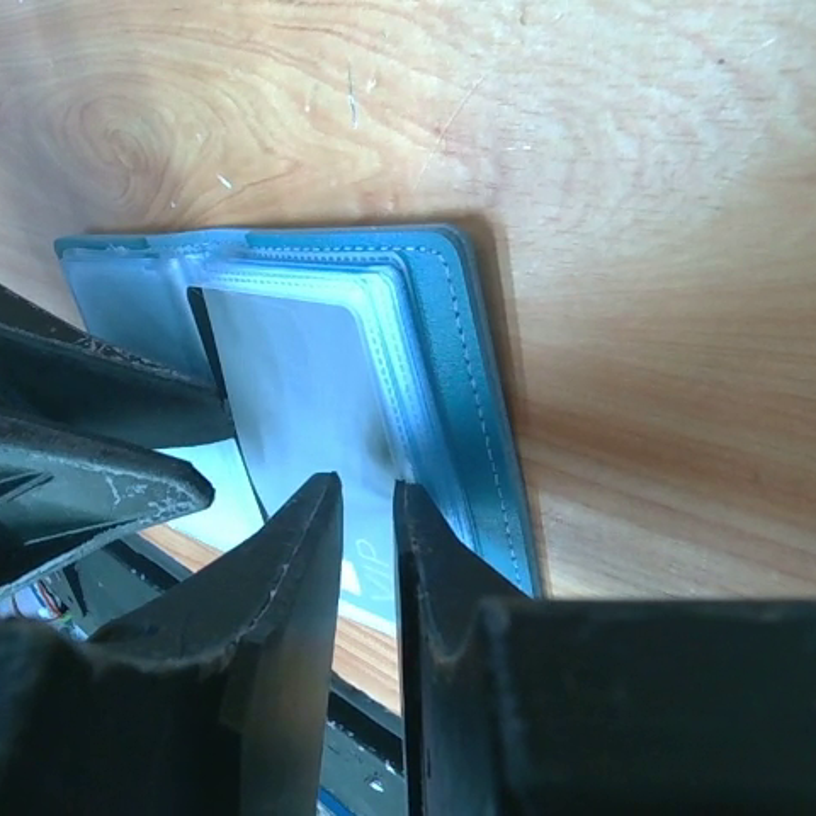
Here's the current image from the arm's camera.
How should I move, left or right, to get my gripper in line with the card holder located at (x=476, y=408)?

right

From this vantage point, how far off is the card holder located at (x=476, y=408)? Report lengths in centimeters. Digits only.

12.9

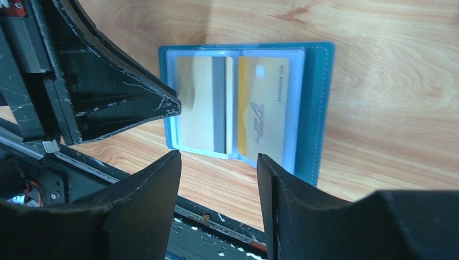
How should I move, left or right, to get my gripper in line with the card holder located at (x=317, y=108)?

right

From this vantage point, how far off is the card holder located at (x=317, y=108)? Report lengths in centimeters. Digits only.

17.2

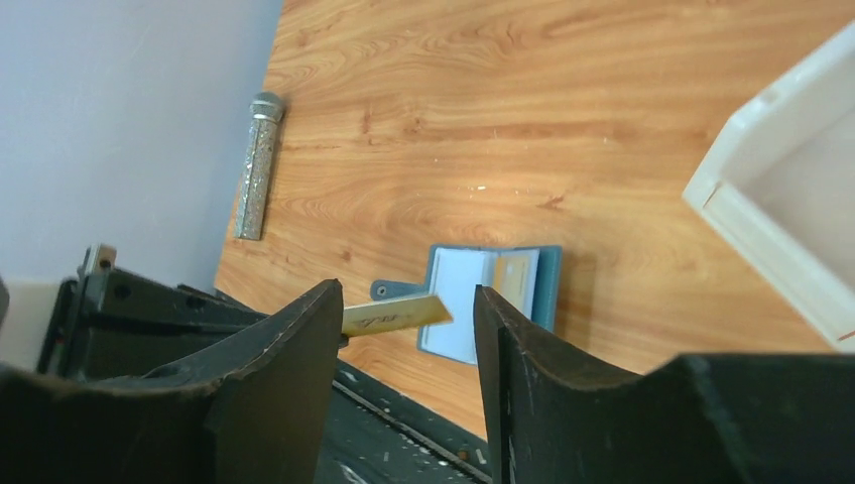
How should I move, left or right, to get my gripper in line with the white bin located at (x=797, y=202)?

right

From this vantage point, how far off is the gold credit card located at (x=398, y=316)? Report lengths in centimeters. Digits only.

22.0

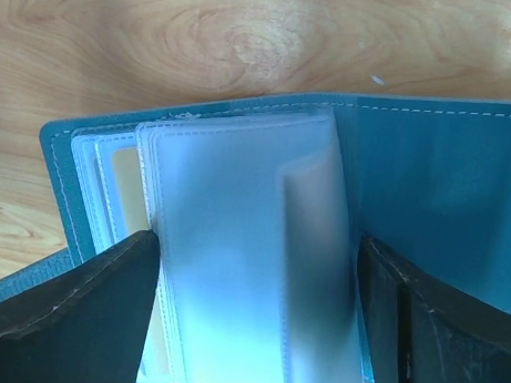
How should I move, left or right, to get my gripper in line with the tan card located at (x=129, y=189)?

left

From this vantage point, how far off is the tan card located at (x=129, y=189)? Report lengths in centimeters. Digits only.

14.2

